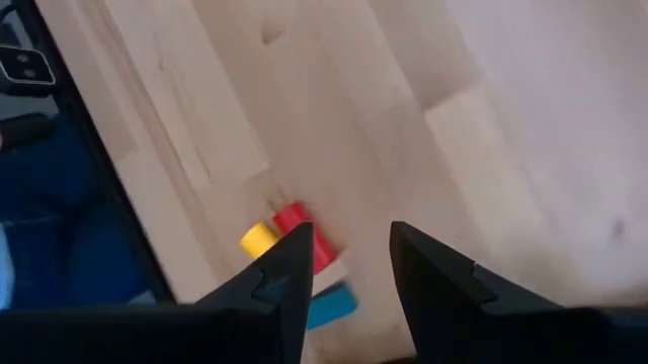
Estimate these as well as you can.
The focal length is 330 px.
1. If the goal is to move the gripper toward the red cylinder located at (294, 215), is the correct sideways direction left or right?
left
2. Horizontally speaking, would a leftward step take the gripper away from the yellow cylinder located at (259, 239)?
no
